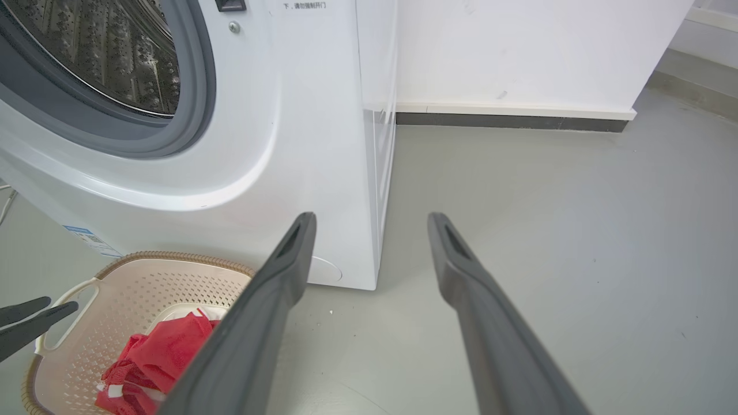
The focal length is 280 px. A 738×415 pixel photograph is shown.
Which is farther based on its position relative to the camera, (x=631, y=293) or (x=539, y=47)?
(x=539, y=47)

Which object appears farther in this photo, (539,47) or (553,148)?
(553,148)

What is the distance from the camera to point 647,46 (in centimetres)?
66.5

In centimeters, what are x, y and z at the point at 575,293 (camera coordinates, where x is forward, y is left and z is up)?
(52.4, -39.3, -17.1)

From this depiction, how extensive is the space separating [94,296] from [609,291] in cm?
89.5

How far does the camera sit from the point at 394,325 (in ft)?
1.677

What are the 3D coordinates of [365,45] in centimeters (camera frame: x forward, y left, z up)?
(24.1, 0.1, 13.3)

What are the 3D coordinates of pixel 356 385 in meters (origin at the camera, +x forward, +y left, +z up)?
(0.452, 0.017, -0.293)

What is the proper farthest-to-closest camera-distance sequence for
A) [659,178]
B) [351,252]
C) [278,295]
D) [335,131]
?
[659,178], [351,252], [335,131], [278,295]

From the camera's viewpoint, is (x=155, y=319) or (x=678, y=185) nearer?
(x=155, y=319)

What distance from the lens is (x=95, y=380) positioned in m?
0.424

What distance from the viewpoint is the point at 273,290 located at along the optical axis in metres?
0.077

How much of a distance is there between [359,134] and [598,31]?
0.775 metres

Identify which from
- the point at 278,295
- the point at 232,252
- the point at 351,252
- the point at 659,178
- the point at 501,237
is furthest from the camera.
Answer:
the point at 659,178

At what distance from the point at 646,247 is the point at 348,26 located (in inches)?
29.10

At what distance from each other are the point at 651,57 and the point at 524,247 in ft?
1.998

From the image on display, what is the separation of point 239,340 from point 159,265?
528mm

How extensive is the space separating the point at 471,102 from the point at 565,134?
0.981 ft

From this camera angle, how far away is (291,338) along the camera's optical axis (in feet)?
1.667

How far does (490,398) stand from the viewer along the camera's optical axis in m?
0.061

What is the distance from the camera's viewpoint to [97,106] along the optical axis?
0.400 meters

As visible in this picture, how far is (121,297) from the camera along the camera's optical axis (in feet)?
1.555

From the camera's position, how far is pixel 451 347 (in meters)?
0.479
